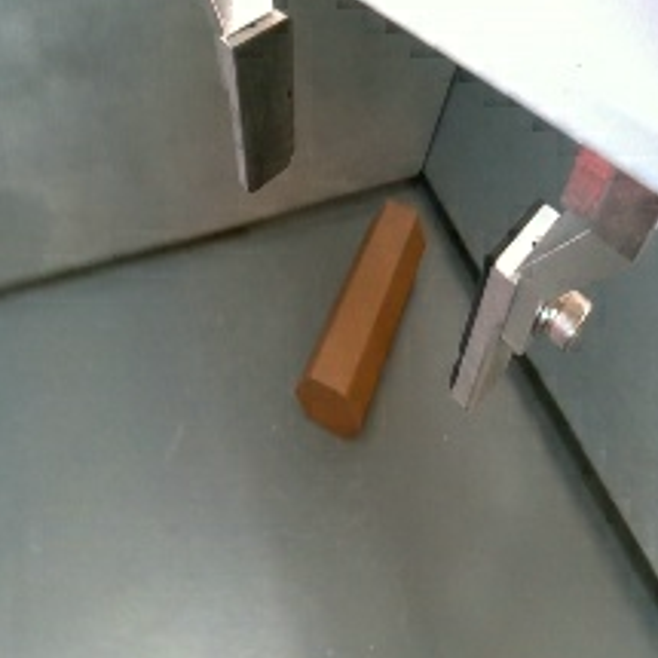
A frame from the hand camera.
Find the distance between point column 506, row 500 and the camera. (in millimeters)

218 millimeters

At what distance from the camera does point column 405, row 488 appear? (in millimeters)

218 millimeters

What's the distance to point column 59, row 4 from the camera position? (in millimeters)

244 millimeters

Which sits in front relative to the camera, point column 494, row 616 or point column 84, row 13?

point column 494, row 616

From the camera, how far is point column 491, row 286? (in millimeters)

107 millimeters

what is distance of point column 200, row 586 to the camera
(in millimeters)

192 millimeters

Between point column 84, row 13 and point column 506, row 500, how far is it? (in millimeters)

276 millimeters

